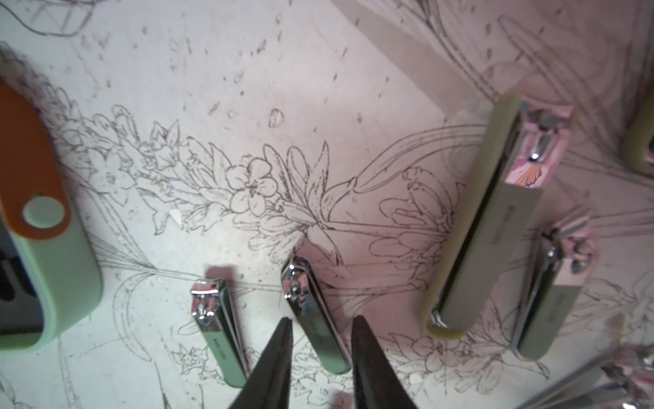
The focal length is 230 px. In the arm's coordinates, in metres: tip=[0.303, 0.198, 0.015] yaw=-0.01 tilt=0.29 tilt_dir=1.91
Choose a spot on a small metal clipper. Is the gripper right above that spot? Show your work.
Small metal clipper: pixel (308, 308)
Going straight down, the gripper lands at: (323, 330)
Offset right in the picture ≈ -0.006 m
Offset up in the picture ≈ 0.012 m
Picture right, in the arm's axes = (cos(yaw), sin(yaw)) = (cos(-0.01), sin(-0.01)) = (1.000, -0.010)
Picture up, in the arm's axes = (-sin(yaw), cos(yaw)) = (0.010, 1.000)
Move = offset right · picture right + offset up · picture up = -0.006 · (1.000, -0.010) + 0.012 · (0.010, 1.000) = (-0.006, 0.012) m
Target = tip + move = (0.303, 0.198) + (-0.006, 0.012) = (0.297, 0.210) m
Distance to move = √((-0.006)² + 0.012²) = 0.013 m
Lined up (within 0.02 m)? 0.013 < 0.02, so yes
